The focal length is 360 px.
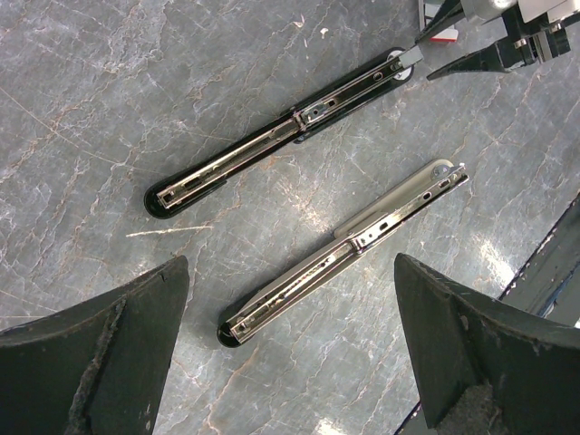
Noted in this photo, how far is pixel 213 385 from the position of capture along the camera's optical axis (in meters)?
0.312

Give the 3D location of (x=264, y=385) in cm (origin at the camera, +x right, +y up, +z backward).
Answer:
(-2.9, -15.5, -32.7)

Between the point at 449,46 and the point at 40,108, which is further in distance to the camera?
the point at 449,46

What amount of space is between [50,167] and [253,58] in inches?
7.37

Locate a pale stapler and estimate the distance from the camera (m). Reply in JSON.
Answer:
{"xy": [349, 246], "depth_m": 0.323}

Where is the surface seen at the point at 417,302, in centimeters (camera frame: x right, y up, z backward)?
(4.1, -2.9, -12.1)

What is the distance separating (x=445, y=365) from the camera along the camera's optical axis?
0.099m

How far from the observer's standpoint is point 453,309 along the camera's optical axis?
0.308 ft

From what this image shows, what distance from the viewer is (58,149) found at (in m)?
0.270

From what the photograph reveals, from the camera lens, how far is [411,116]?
0.367 m

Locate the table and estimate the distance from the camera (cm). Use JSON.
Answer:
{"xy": [91, 136], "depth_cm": 27.6}

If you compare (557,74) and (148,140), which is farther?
(557,74)

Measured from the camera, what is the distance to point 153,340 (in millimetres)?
111

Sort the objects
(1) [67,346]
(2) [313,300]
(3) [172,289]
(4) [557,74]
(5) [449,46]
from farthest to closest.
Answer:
(4) [557,74]
(5) [449,46]
(2) [313,300]
(3) [172,289]
(1) [67,346]

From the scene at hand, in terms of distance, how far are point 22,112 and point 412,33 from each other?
35.8 centimetres

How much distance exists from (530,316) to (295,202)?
10.06 inches

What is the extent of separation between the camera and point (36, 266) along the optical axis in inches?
10.54

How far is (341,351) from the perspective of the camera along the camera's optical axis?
350 millimetres

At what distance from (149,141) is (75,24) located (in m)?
0.101
